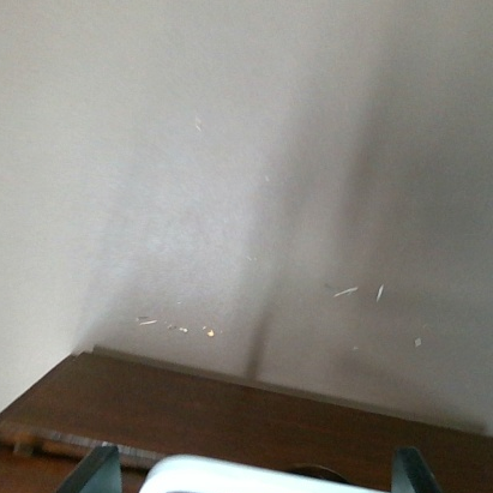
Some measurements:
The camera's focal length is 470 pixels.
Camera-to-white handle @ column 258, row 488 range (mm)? From where the picture was taken, the white handle @ column 258, row 488 is about 182 mm away.
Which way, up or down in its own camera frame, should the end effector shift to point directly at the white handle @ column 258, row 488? For the fingers to point right at the white handle @ column 258, row 488, the wrist-cam view says move down.
